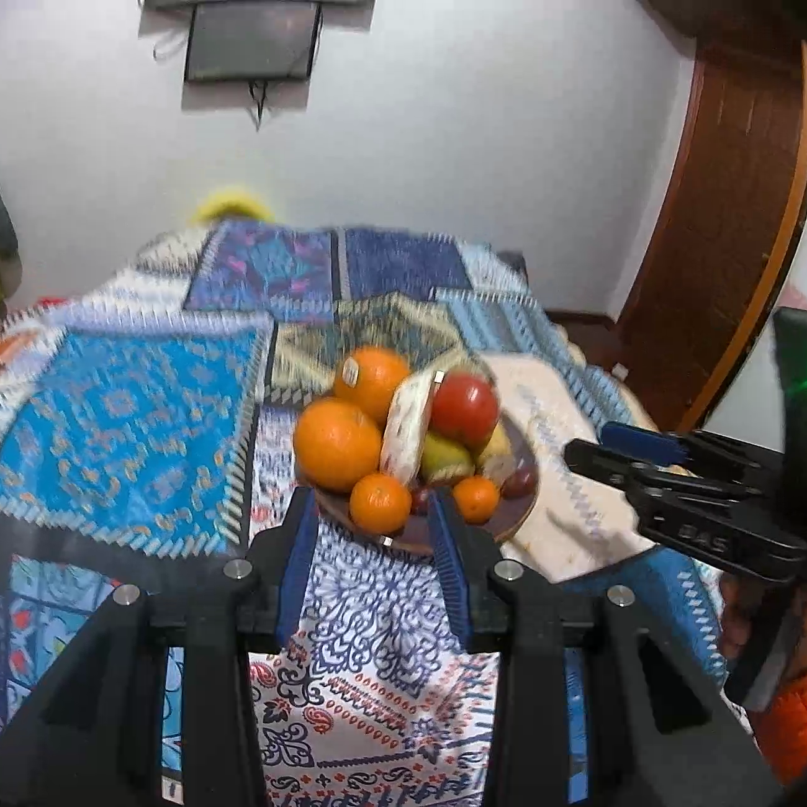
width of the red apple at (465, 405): 4.9 centimeters
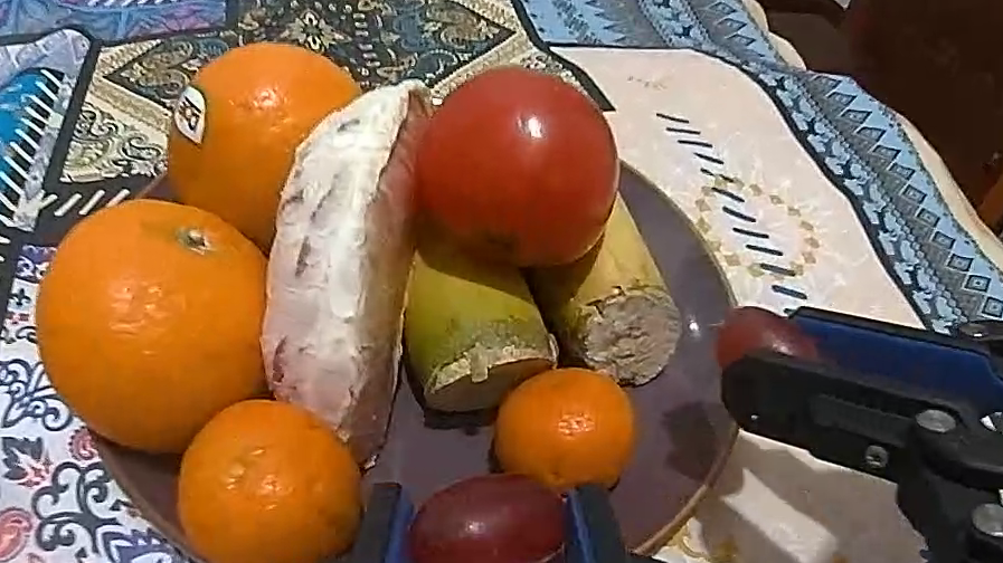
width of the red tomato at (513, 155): 4.7 centimeters
